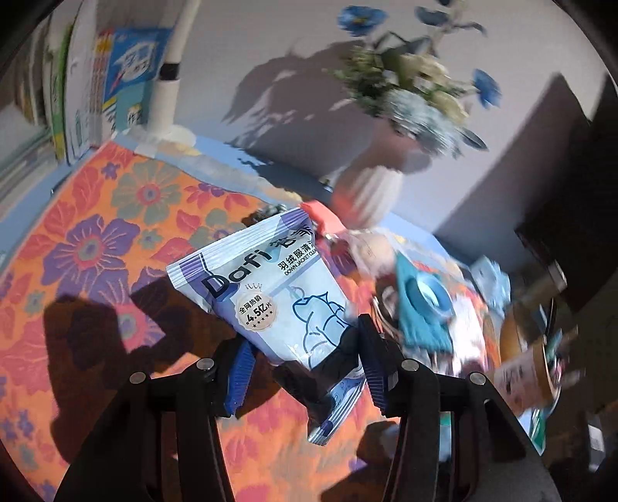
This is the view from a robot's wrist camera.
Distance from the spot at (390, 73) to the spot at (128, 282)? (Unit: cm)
Approx. 37.5 centimeters
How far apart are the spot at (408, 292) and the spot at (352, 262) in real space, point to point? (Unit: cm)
Approx. 8.0 centimeters
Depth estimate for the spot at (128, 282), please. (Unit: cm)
Approx. 16.5 centimeters
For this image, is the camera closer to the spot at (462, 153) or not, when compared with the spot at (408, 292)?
No
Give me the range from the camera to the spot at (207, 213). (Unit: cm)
Approx. 25.2 centimeters
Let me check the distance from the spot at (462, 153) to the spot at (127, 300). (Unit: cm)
Approx. 54.0 centimeters
